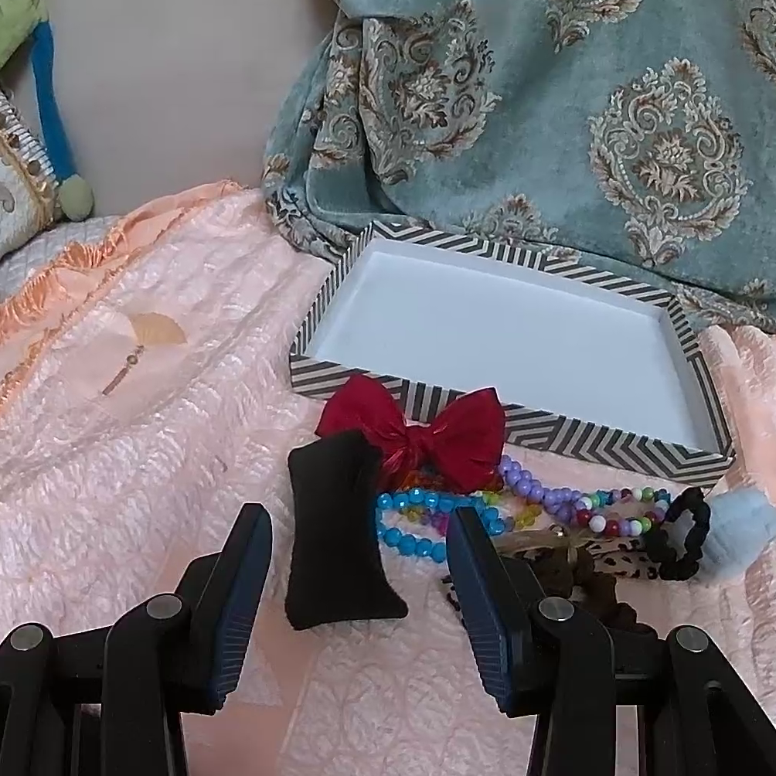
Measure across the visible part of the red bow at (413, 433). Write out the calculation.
Actual size ≈ 11.0 cm
Endpoints: (319, 423), (502, 443)
Size in pixels = √((502 - 319)² + (443 - 423)²) = 184 px
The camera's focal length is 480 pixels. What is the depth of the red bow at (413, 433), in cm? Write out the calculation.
Depth = focal length · actual size / size in pixels = 480 · 11.0 / 184 = 28.7 cm
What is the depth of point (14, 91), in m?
0.517
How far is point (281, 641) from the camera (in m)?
0.211
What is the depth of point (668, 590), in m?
0.227
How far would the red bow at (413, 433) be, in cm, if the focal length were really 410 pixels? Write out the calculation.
Depth = focal length · actual size / size in pixels = 410 · 11.0 / 184 = 24.5 cm
